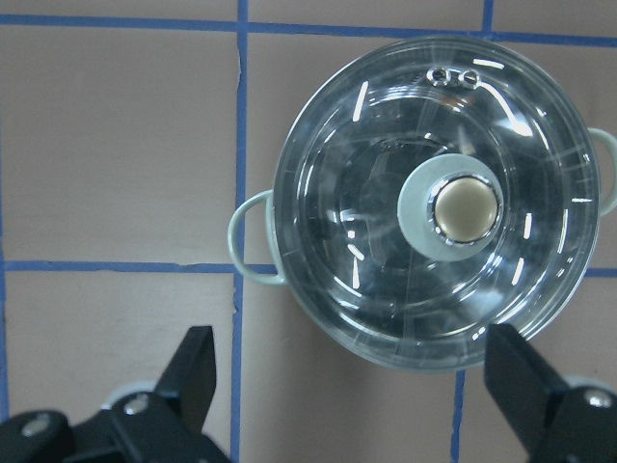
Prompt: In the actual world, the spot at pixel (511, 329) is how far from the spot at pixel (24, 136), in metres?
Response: 0.478 metres

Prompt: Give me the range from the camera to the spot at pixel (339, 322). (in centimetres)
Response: 34.3 centimetres

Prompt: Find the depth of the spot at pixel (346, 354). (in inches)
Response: 19.0 inches

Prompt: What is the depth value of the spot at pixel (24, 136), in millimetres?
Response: 442 millimetres

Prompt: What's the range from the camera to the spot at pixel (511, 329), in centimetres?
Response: 13.6 centimetres

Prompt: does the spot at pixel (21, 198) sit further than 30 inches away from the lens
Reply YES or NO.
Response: NO

